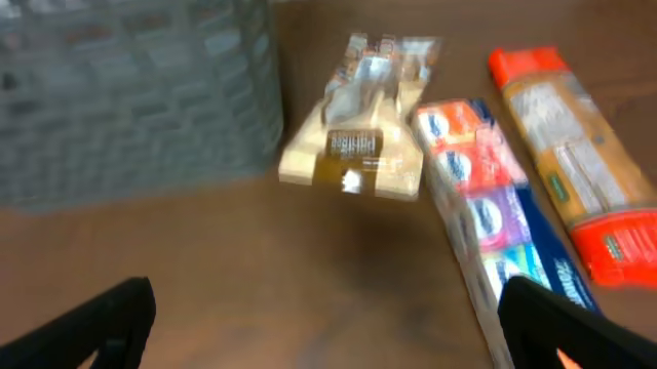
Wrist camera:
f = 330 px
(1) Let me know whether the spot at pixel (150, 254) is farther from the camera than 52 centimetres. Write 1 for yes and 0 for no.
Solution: 0
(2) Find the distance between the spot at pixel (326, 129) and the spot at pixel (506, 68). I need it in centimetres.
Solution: 23.1 centimetres
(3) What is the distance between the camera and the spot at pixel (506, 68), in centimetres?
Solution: 39.9 centimetres
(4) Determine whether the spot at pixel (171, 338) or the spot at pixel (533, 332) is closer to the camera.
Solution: the spot at pixel (533, 332)
